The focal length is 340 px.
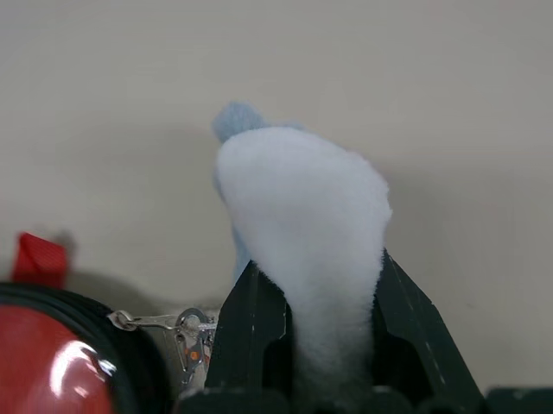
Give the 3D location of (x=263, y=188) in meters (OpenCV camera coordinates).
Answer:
(-0.002, -0.004, 0.068)

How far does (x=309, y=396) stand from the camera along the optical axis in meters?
0.06

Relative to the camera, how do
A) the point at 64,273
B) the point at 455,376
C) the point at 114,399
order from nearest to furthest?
the point at 455,376
the point at 114,399
the point at 64,273

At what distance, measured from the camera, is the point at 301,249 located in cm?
6.4

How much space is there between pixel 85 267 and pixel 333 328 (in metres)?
0.13

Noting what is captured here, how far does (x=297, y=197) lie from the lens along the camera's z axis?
0.07 m

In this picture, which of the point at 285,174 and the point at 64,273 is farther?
the point at 64,273

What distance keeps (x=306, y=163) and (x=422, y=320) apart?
0.04 meters

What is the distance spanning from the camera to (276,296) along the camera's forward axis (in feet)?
0.20

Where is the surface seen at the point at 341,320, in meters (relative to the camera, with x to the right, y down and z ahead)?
(0.013, 0.021, 0.063)

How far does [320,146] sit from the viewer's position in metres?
0.07

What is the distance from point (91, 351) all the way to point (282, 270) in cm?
9.3

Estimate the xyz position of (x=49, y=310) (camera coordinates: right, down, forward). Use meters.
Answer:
(-0.082, 0.038, 0.124)

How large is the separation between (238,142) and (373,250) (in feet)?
0.12

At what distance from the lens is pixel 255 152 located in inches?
2.83

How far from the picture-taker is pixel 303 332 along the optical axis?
63mm

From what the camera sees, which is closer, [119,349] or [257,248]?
[257,248]

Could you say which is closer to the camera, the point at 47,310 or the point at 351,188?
the point at 351,188

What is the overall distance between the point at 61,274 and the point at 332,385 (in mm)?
139

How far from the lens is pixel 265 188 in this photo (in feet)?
0.22

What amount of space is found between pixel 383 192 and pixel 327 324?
0.03 metres

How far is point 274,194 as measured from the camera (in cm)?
6.7

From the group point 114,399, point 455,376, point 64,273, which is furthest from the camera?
point 64,273
